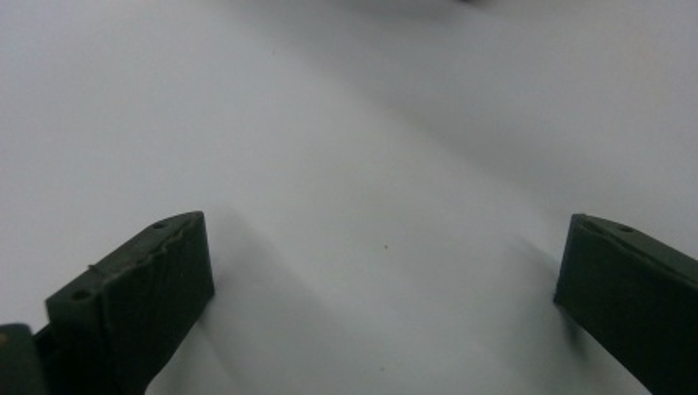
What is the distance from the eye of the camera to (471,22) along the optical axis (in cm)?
14.5

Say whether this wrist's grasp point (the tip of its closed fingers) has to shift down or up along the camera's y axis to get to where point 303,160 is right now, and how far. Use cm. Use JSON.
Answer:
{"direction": "up", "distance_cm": 1.8}

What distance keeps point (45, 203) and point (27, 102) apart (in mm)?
45

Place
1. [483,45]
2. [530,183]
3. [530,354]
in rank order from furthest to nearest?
[483,45]
[530,183]
[530,354]

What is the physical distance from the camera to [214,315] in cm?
9.3

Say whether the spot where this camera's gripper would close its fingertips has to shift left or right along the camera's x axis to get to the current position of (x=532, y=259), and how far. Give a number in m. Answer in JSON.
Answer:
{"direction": "right", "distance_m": 0.043}

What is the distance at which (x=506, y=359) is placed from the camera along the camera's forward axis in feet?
0.291

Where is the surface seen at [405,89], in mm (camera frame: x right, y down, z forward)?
(21, -39, 129)

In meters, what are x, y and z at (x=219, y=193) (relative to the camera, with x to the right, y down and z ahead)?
(-0.039, -0.001, 0.109)

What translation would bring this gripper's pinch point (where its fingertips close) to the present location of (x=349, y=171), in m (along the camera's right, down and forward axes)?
(-0.008, -0.015, 0.000)

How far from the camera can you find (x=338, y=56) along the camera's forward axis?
0.136 metres

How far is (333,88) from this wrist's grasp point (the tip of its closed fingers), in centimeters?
5.1

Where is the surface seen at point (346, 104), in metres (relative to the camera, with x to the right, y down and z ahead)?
(-0.001, -0.033, 0.125)

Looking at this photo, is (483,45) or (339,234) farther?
(483,45)

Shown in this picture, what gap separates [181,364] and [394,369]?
0.172 feet

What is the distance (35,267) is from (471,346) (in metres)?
0.120

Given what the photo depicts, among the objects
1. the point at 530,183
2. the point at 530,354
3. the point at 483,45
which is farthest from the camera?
the point at 483,45

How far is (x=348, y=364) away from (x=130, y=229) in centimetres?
7.3

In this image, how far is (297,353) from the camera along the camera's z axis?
0.089 m

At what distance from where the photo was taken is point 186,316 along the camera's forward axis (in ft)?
0.242

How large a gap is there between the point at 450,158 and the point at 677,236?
6.9cm

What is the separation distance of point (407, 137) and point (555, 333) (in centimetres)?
7.0

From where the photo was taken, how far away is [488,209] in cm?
10.7

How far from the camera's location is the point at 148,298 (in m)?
0.062

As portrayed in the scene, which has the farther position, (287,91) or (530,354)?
(287,91)

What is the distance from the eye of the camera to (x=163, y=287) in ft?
0.216
